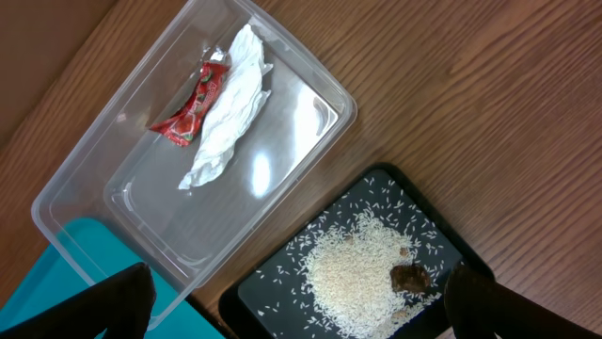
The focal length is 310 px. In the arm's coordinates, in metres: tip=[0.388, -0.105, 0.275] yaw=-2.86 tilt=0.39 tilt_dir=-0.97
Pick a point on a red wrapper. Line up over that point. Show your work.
Red wrapper: at (181, 127)
Going straight down, the gripper lands at: (329, 182)
Error right in the image: about -0.180 m
Error up in the image: about 0.067 m
Image right, in the arm's axes = (cos(yaw), sin(yaw)) = (cos(-2.86), sin(-2.86)) = (-0.961, -0.278)
Image up, in the arm's axes = (-sin(yaw), cos(yaw)) = (0.278, -0.961)
Move = error right * image right + error up * image up = -0.180 * (-0.961, -0.278) + 0.067 * (0.278, -0.961) = (0.192, -0.014) m
Goal = tip + move = (0.388, -0.105) + (0.192, -0.014) = (0.580, -0.119) m
Length of the move = sqrt(0.192^2 + (-0.014)^2) = 0.193 m
Lined up already (within 0.02 m)? 0.193 >= 0.02, so no
